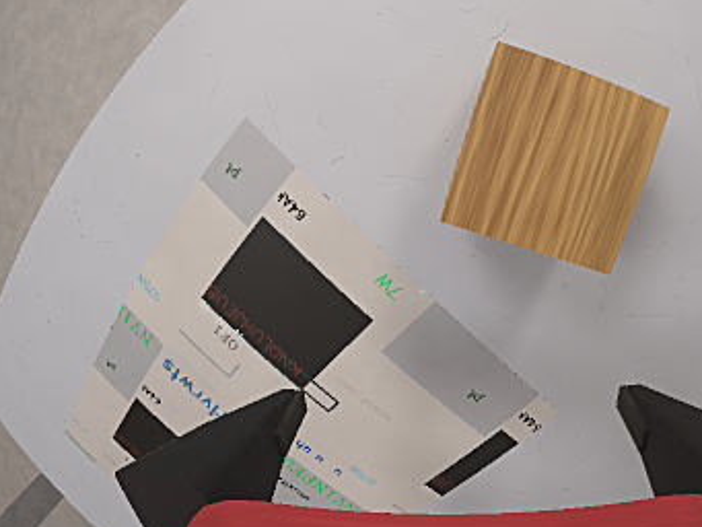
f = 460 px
The block at pixel (552, 159) appears at a camera distance of 12.3 cm.
Point (44, 499) appears at a camera distance of 115.6 cm.
Point (268, 126) appears at a camera distance of 19.9 cm.
